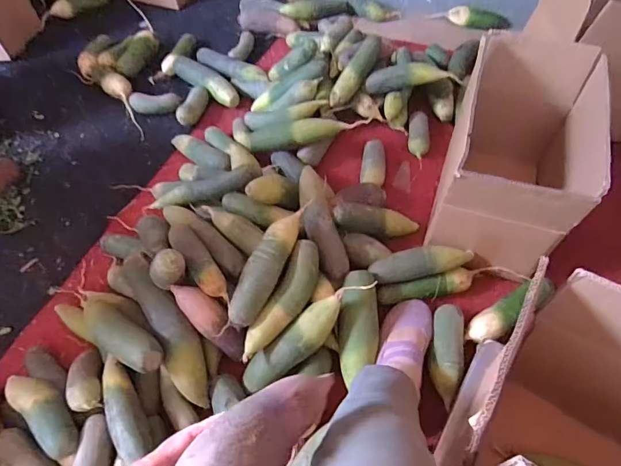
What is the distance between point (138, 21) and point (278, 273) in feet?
3.547

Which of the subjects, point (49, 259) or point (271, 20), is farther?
point (271, 20)

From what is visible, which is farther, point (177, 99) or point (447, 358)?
point (177, 99)

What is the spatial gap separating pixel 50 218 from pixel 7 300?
0.198 metres

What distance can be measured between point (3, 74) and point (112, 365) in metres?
1.062

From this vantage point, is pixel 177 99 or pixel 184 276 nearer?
pixel 184 276

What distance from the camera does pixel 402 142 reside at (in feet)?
3.404

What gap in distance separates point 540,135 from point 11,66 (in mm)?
1450

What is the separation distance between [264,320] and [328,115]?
59.2 centimetres

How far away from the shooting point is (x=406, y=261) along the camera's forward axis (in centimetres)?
77.1

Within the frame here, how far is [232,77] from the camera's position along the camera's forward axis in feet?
3.891

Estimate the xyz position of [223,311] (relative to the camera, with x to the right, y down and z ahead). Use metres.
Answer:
(-0.141, 0.128, 0.706)

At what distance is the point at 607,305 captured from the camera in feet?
1.391

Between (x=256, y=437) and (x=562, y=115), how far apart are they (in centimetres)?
85.7

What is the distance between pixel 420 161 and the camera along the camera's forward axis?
100.8 centimetres

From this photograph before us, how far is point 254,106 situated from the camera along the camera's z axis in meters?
1.109

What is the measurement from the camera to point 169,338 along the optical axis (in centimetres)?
69.5

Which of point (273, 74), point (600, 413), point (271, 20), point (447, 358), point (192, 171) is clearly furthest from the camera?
point (271, 20)

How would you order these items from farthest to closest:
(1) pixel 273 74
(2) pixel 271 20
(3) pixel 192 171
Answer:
(2) pixel 271 20 > (1) pixel 273 74 > (3) pixel 192 171

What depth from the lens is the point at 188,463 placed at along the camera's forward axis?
290mm

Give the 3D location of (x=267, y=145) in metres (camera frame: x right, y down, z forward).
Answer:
(-0.098, -0.200, 0.986)

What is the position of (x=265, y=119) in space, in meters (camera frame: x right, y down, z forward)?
(-0.106, -0.264, 1.012)

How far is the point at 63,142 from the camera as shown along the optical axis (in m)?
1.101
